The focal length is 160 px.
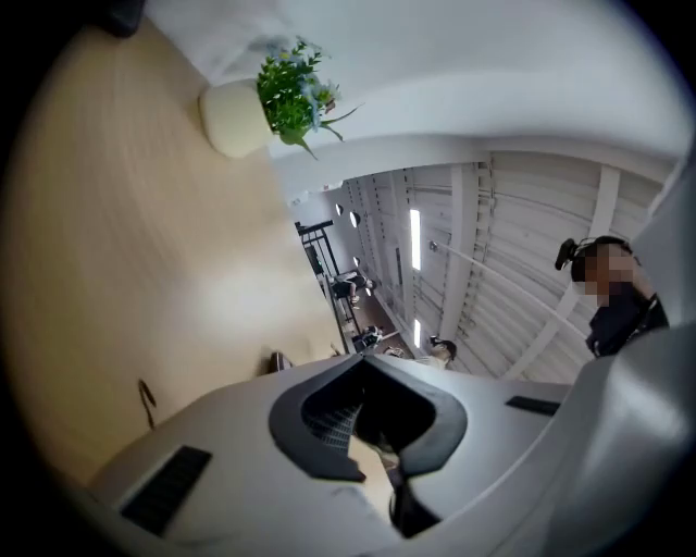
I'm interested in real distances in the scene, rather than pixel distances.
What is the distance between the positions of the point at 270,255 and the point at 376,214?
457.9 centimetres

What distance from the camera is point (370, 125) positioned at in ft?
2.211

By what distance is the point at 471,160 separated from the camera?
1.334 m

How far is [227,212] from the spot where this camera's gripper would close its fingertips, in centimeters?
21.6

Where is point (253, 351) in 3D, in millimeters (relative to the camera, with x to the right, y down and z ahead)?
(-104, 78, 135)

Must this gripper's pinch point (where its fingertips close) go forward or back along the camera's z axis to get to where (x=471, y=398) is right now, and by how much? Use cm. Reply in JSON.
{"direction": "back", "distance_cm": 5.9}

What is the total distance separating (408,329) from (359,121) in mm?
4710

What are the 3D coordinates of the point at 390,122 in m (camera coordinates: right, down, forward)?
(0.166, -0.798, 0.671)

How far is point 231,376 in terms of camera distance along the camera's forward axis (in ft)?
0.300

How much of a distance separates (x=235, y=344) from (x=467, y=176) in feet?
8.168

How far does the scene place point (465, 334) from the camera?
3098mm

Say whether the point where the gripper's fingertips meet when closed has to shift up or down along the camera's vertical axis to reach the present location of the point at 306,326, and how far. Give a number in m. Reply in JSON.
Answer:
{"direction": "down", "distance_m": 0.072}

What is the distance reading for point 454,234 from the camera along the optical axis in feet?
7.283

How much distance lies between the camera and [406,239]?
3828 millimetres

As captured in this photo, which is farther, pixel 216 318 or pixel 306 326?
pixel 306 326

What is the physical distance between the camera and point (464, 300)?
2931 millimetres

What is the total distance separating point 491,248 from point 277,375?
2797mm

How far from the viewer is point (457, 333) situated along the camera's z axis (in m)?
3.408

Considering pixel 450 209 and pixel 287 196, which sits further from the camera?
pixel 450 209

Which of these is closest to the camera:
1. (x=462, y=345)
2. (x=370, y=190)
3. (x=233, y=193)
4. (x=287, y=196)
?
(x=233, y=193)

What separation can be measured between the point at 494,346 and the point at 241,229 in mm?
3711

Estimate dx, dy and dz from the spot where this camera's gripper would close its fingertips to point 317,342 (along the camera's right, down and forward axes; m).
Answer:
(-0.121, 0.131, 0.297)

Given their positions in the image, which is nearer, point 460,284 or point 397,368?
point 397,368

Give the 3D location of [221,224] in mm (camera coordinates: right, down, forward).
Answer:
(-150, -53, 142)

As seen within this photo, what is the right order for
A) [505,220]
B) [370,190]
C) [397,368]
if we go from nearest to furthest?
[397,368], [505,220], [370,190]

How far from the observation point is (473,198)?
1.849 metres

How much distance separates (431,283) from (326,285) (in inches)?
111.25
